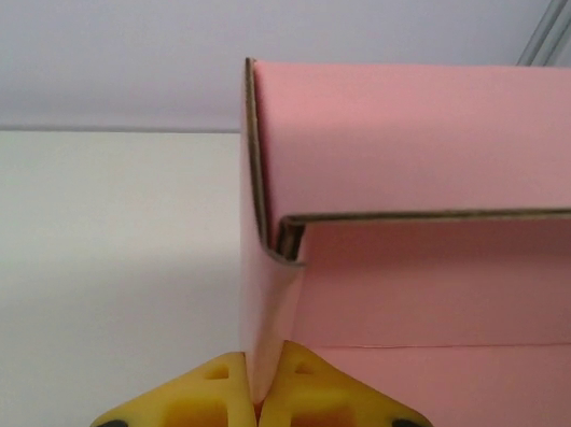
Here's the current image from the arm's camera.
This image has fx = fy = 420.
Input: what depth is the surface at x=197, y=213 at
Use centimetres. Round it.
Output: 36
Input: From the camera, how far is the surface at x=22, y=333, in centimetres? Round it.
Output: 24
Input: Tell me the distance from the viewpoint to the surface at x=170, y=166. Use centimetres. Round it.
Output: 41
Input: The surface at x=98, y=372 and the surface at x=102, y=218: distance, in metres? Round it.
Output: 0.14
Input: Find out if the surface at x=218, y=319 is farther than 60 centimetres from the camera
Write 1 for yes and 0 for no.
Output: 0
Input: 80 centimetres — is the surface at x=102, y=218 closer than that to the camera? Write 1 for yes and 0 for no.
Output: 1
